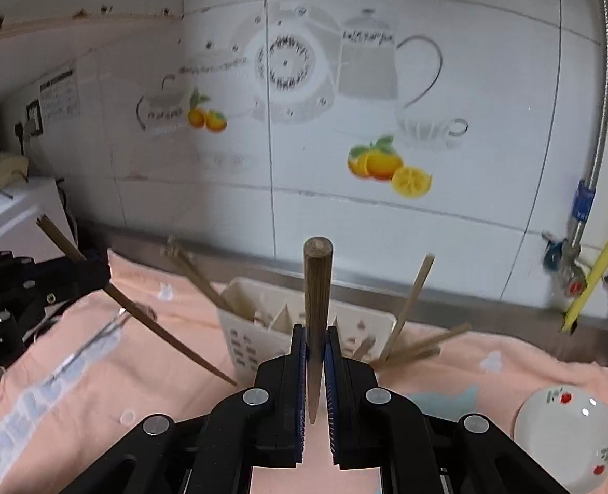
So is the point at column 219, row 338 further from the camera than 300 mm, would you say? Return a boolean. True
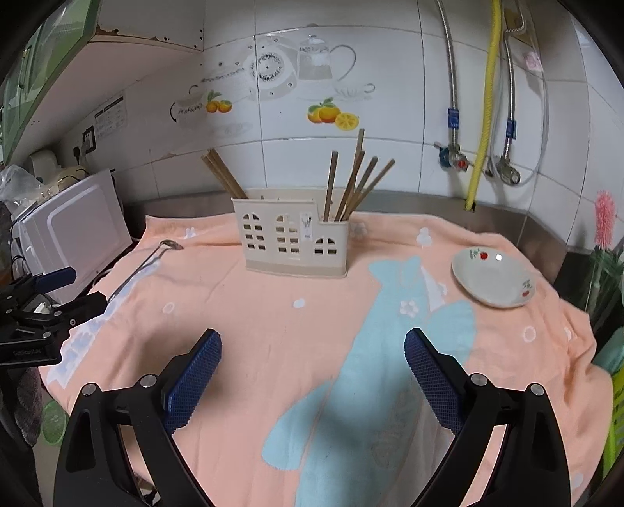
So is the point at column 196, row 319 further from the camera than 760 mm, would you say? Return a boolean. False
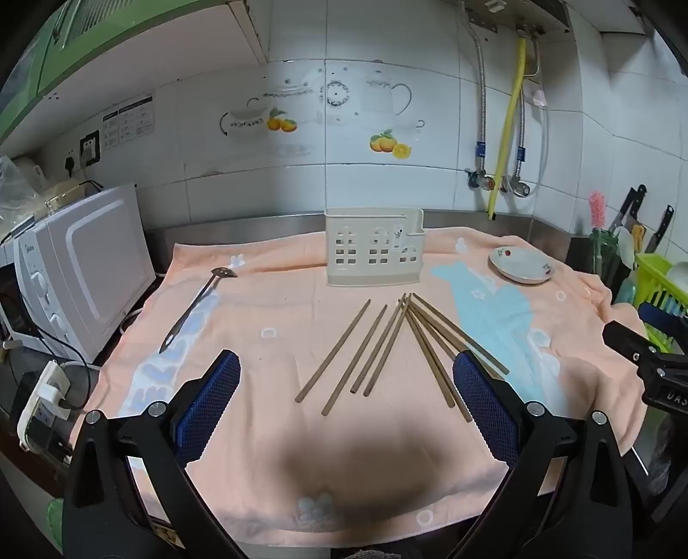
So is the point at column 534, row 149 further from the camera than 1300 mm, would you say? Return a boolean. False
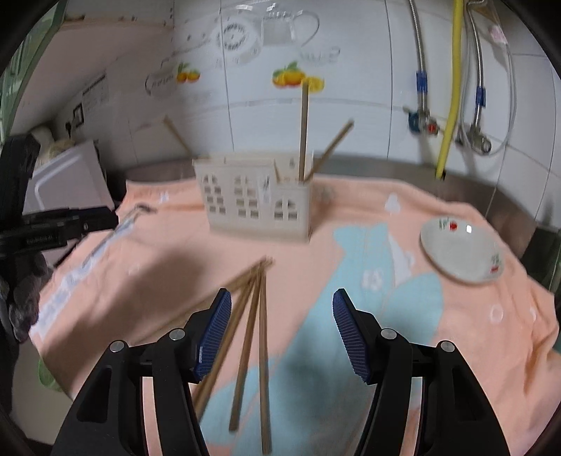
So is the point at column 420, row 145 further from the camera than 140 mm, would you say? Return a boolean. True
